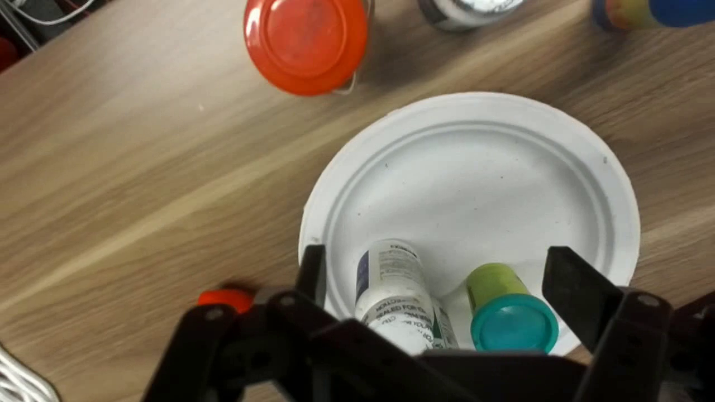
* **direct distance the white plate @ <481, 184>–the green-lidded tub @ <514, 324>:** 9.0 cm
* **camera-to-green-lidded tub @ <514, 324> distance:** 25.1 cm
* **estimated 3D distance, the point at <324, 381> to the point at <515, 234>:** 22.0 cm
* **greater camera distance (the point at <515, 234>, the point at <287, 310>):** the point at <515, 234>
